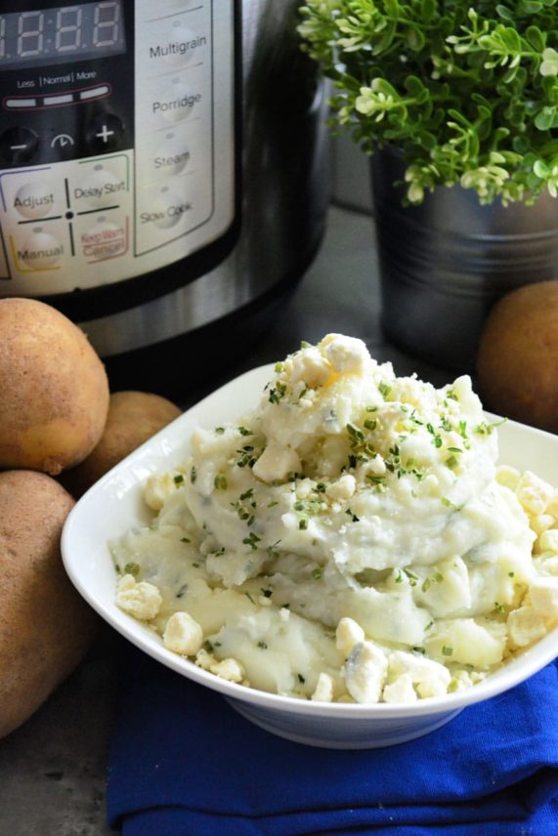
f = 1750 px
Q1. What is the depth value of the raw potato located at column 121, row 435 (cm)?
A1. 71.4 centimeters.

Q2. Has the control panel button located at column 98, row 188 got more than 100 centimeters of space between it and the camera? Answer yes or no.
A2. No.

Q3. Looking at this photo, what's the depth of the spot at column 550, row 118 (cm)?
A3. 68.6 centimeters.

